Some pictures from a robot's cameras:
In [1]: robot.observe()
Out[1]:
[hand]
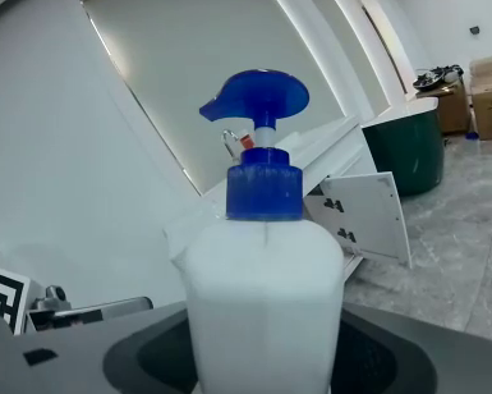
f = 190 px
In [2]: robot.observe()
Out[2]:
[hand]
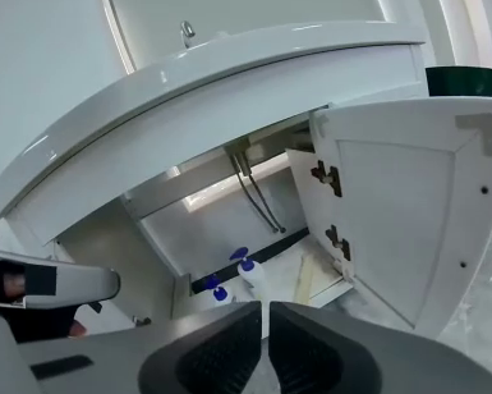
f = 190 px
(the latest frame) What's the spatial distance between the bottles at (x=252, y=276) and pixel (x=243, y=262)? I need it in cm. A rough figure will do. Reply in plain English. In the real scene, the bottles at (x=252, y=276) and pixel (x=243, y=262) are separated by 4cm, point to point.
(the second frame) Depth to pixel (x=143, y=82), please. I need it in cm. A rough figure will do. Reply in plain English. The camera is separated from pixel (x=143, y=82) by 23cm.
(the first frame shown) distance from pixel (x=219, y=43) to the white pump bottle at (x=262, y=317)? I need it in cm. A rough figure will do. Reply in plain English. Between pixel (x=219, y=43) and the white pump bottle at (x=262, y=317), the distance is 158cm.
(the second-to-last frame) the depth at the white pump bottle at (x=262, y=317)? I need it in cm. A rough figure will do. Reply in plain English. The distance between the camera and the white pump bottle at (x=262, y=317) comes out to 6cm.
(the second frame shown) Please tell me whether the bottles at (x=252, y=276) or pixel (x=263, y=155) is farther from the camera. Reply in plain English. Of the bottles at (x=252, y=276) and pixel (x=263, y=155), the more remote from the camera is pixel (x=263, y=155).
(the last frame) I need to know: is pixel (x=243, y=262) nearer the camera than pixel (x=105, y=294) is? No
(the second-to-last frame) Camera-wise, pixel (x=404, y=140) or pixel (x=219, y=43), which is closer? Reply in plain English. In the depth comparison of pixel (x=404, y=140) and pixel (x=219, y=43), the closer one is pixel (x=404, y=140).
